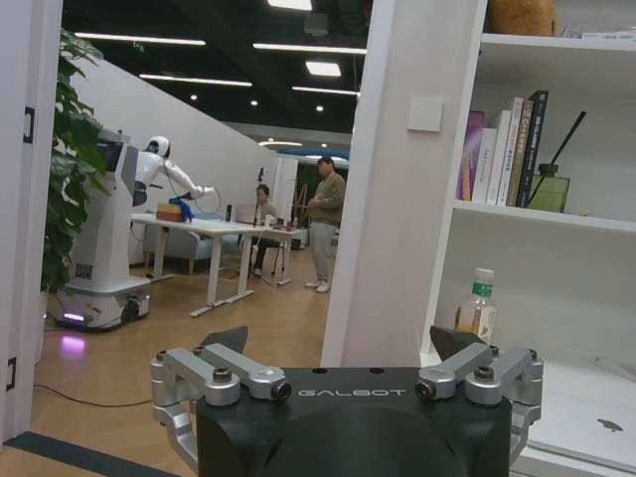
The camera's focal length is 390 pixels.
The depth of pixel (105, 337) is 8ft.
The camera sees pixel (184, 331) at a depth of 9ft.
The distance from the camera to pixel (79, 382) is 6ft.
The distance from the camera to pixel (76, 218) is 7ft.
Relative to the camera, pixel (35, 60) sits at a depth of 4ft.
Of pixel (584, 312) and pixel (125, 58), the one sitting further away is pixel (125, 58).
The estimated distance from pixel (79, 382) to pixel (125, 58) is 23ft.
